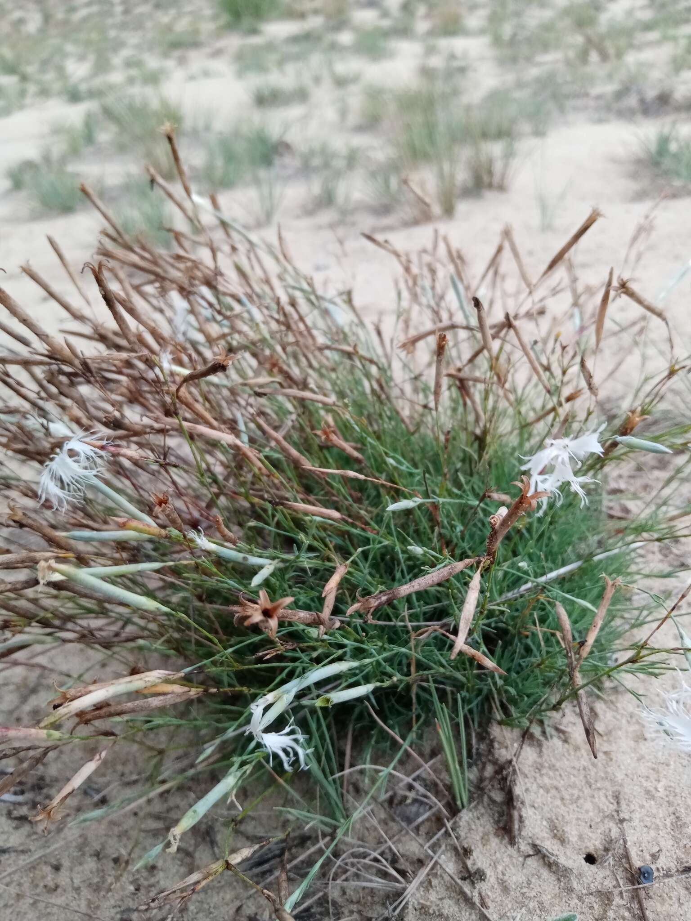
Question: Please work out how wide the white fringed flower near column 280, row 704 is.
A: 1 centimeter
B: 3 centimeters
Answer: B

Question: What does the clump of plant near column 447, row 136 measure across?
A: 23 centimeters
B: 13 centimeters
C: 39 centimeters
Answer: A

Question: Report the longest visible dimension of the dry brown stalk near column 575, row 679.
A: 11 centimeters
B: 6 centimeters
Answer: B

